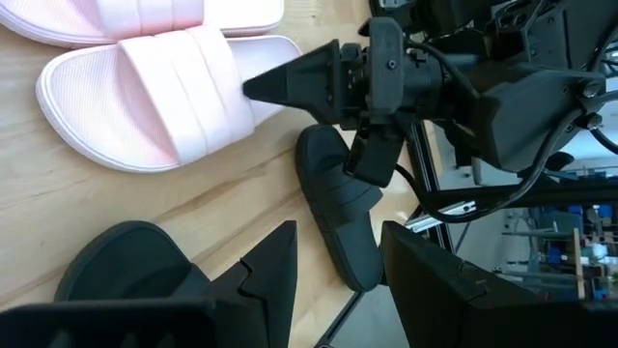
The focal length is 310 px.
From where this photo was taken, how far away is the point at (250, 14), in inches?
11.8 in
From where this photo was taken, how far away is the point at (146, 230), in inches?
8.7 in
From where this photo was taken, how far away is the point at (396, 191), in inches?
22.5 in
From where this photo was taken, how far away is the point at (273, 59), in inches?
12.8 in
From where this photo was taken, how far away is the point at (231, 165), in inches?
12.2 in
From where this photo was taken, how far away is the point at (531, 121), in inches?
7.9 in
